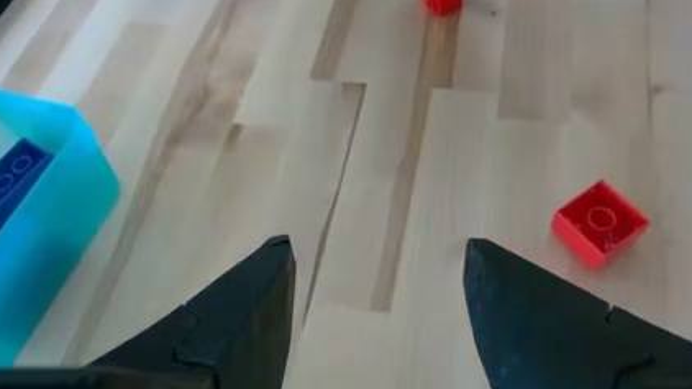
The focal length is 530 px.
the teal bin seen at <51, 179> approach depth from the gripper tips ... 16.9 cm
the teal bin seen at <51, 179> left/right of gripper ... Left
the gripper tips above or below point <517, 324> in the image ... Above
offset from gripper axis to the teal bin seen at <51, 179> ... Left: 16.3 cm; down: 4.8 cm
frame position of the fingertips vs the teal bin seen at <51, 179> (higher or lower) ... Lower
